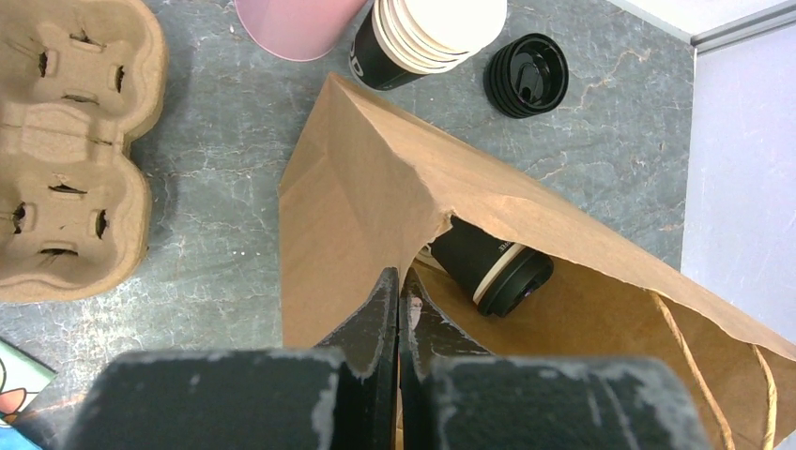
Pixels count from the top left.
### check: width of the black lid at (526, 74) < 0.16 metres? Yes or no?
yes

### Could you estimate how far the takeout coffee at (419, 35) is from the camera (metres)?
0.294 metres

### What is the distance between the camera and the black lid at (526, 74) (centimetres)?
47.7 centimetres

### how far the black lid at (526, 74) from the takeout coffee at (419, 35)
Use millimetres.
230 millimetres

